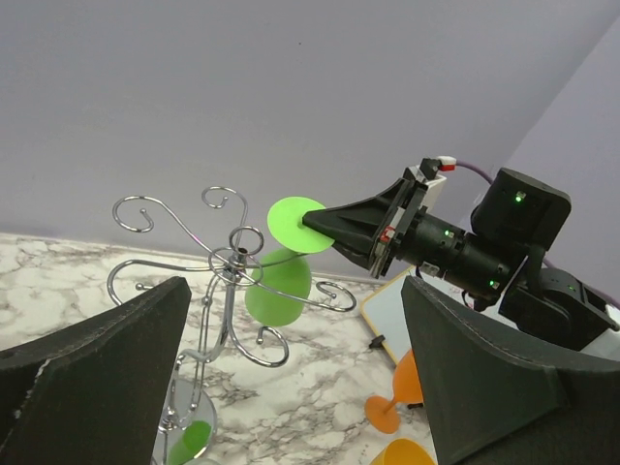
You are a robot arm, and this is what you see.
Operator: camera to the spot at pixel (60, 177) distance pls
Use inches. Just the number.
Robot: 26.0
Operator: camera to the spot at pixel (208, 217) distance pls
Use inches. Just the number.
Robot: 31.7
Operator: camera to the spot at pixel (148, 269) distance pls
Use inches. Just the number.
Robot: 30.0
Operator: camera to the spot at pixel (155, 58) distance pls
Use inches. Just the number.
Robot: 22.9
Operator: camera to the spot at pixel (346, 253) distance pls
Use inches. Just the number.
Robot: 15.9
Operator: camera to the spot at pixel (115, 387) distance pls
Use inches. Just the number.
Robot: 3.7
